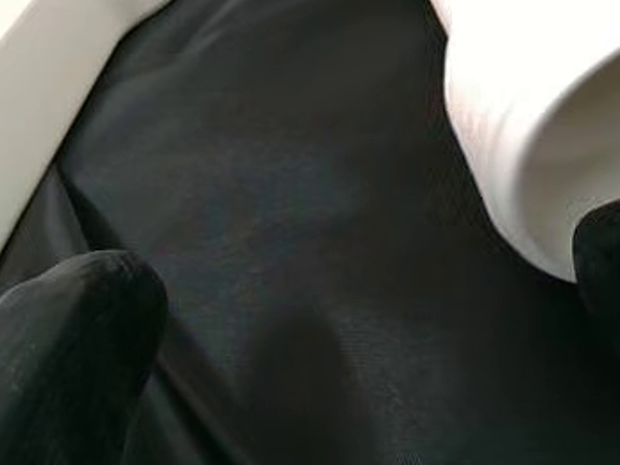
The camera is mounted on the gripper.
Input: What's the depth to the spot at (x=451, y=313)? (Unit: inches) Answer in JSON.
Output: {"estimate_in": 4.9}
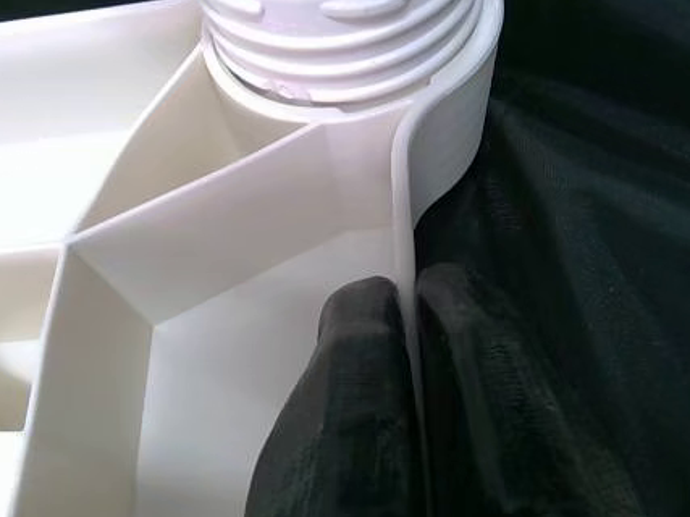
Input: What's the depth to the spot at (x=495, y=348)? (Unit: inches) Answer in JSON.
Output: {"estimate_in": 2.7}
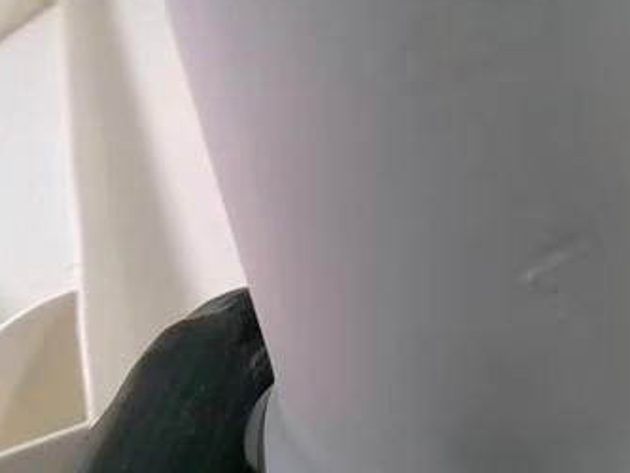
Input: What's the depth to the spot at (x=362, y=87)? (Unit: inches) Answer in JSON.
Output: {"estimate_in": 1.9}
